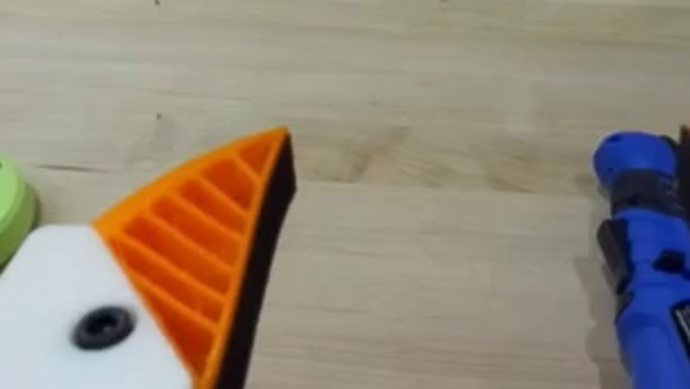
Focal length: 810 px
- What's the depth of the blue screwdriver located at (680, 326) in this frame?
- 28.5cm
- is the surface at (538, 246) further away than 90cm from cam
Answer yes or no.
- no
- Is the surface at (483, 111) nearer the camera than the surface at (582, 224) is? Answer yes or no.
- no
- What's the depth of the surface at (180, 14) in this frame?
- 54.9cm
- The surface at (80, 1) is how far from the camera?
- 57.1cm
